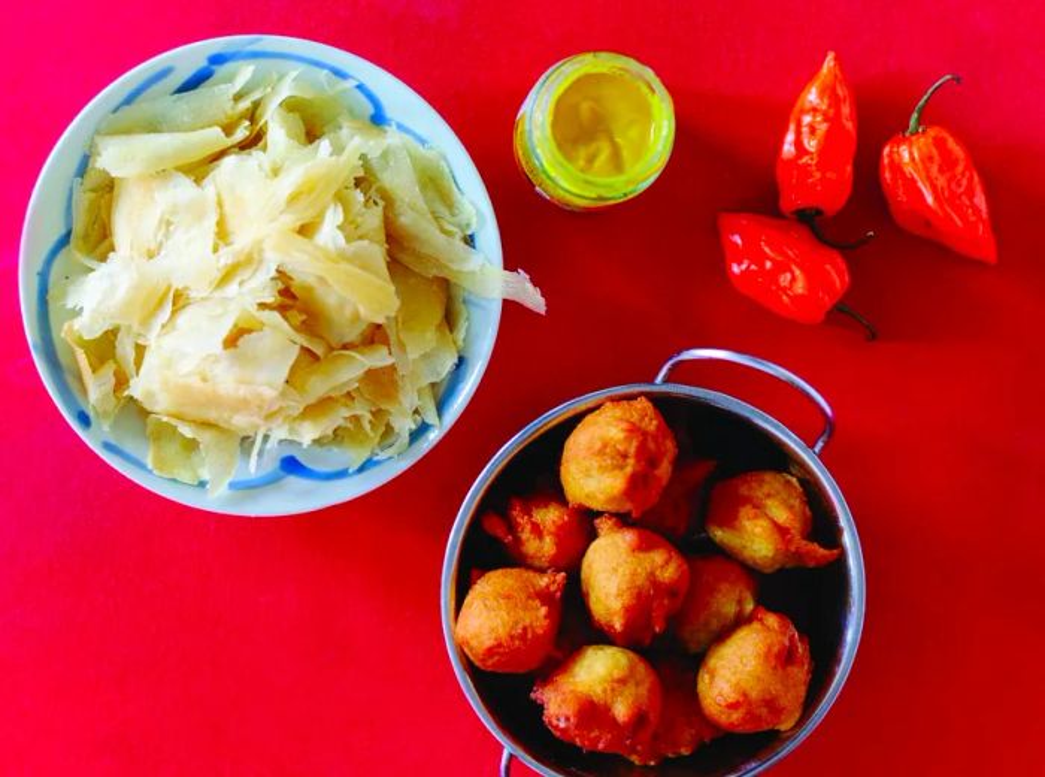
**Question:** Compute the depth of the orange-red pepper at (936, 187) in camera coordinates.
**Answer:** Roughly 597mm.

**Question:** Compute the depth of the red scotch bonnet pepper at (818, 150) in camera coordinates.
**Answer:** Roughly 594mm.

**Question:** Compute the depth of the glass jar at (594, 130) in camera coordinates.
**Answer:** Roughly 584mm.

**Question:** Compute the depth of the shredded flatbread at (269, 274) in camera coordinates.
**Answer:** Roughly 521mm.

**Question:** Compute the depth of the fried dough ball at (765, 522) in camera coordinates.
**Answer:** Roughly 552mm.

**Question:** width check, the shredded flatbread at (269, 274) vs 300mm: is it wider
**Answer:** Nope.

